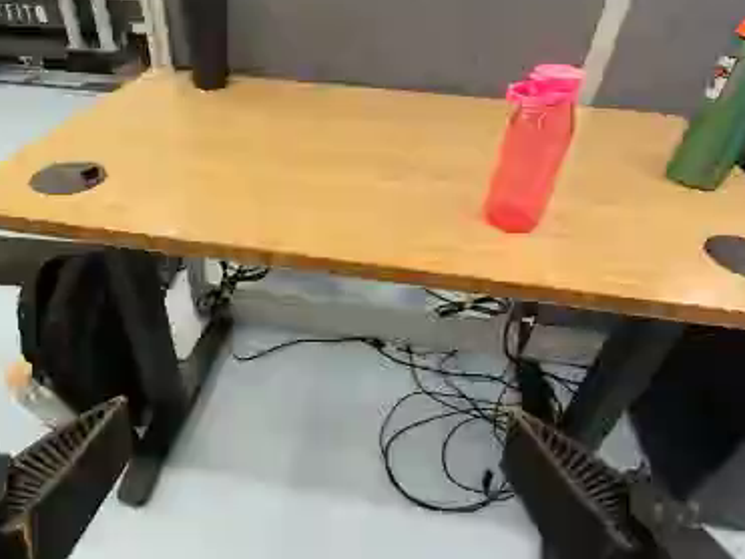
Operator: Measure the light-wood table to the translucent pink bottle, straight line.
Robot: 0.304 m
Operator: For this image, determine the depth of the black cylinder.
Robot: 0.826 m
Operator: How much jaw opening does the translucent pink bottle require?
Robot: 0.066 m
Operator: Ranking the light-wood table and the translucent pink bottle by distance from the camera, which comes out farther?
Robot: the light-wood table
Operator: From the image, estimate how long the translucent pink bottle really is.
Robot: 0.171 m
